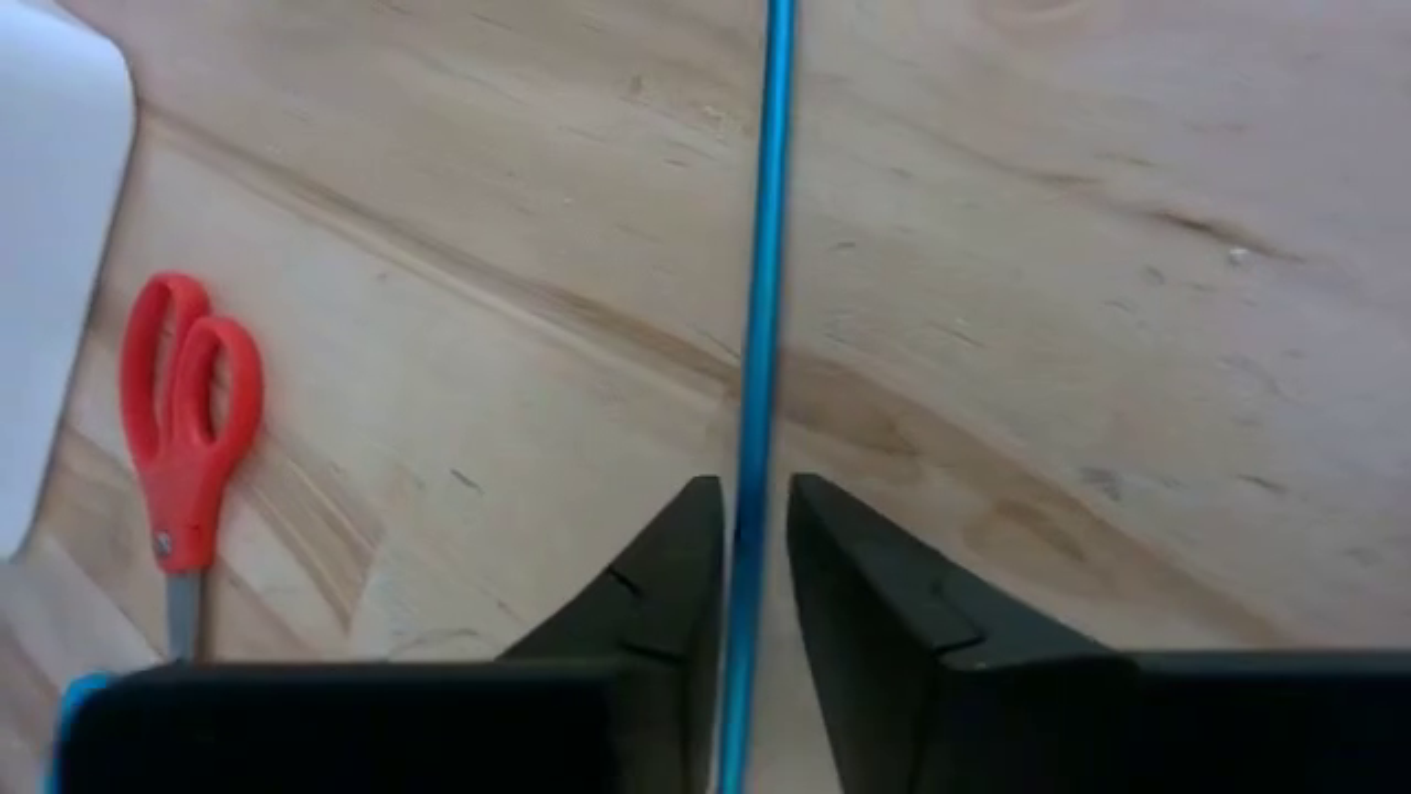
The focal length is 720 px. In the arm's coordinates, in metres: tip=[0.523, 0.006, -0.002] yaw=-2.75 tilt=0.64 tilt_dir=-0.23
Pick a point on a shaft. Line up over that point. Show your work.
Shaft: pixel (766, 265)
Where the gripper would land: (782, 509)
Gap right in the picture ~ -0.002 m
Gap up in the picture ~ 0.039 m
Picture right, in the arm's axes = (cos(yaw), sin(yaw)) = (cos(-2.75), sin(-2.75)) = (-0.924, -0.382)
Picture up, in the arm's axes = (-sin(yaw), cos(yaw)) = (0.382, -0.924)
Move = gap right * picture right + gap up * picture up = -0.002 * (-0.924, -0.382) + 0.039 * (0.382, -0.924) = (0.017, -0.035) m
Target = tip + move = (0.523, 0.006) + (0.017, -0.035) = (0.540, -0.029) m
Length of the move = sqrt(0.017**2 + (-0.035)**2) = 0.039 m
Lined up already (within 0.02 m)? 0.039 >= 0.02, so no
